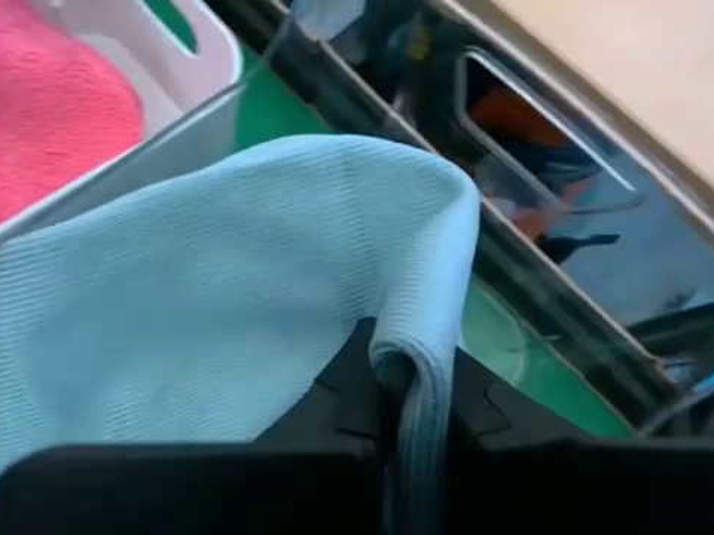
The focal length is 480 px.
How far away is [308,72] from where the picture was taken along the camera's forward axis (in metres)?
0.253

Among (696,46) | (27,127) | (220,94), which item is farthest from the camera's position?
(696,46)

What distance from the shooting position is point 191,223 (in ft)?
0.374

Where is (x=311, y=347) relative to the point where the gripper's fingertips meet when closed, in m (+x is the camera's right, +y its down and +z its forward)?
(-0.018, 0.002, 0.014)

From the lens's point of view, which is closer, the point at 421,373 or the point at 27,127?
the point at 421,373

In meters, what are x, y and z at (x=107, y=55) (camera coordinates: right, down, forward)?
(-0.116, -0.099, 0.219)

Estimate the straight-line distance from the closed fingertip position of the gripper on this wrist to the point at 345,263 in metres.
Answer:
0.023

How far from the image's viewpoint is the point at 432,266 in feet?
0.305

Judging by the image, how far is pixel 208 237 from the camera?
0.116 meters

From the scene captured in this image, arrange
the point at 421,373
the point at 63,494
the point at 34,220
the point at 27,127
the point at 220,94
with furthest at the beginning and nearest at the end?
the point at 27,127
the point at 220,94
the point at 34,220
the point at 421,373
the point at 63,494

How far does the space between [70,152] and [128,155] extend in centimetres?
6.2

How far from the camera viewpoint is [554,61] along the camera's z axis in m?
0.291

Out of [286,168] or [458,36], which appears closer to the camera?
[286,168]

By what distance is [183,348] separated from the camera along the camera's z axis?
124mm

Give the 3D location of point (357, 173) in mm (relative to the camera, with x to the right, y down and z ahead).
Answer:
(0, -22, 113)

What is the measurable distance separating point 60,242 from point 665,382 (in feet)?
0.840

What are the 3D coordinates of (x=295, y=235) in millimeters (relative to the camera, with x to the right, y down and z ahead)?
(-15, -8, 117)

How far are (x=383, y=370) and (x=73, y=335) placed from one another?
0.081m

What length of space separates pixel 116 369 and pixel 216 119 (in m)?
0.092

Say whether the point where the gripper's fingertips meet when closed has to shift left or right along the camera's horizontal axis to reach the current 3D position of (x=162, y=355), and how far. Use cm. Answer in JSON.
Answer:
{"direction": "left", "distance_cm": 5.6}

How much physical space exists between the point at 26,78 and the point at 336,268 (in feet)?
0.522

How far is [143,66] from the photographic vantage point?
0.732 feet

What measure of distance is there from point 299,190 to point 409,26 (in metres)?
0.109

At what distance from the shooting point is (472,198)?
11.0 centimetres

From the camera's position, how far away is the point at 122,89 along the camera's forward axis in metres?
0.203

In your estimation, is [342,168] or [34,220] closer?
[342,168]

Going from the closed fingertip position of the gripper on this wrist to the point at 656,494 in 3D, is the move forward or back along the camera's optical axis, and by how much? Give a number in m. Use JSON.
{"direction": "back", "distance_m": 0.074}
